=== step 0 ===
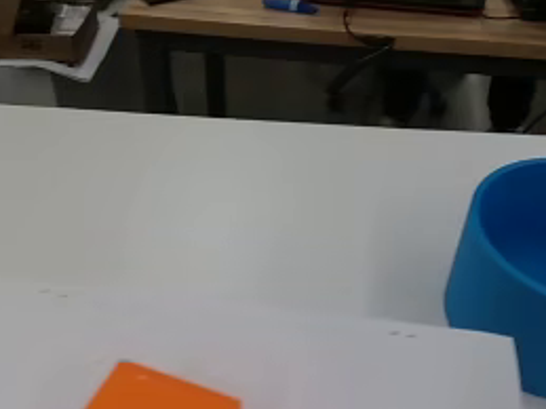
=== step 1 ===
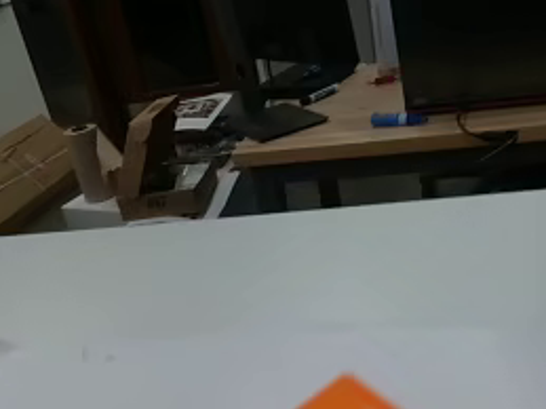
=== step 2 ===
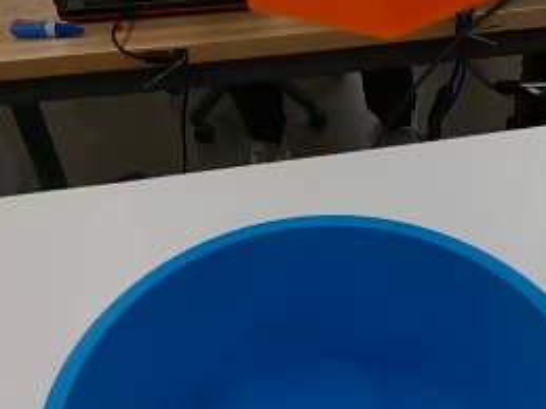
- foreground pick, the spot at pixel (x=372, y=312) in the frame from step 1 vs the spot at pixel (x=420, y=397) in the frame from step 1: the spot at pixel (x=420, y=397) in the frame from step 1
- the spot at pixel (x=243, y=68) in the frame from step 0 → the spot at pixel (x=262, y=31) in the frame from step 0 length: 5 ft
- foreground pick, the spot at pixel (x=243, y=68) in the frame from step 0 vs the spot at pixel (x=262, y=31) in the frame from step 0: the spot at pixel (x=262, y=31) in the frame from step 0
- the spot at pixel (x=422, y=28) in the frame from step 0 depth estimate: 4 ft
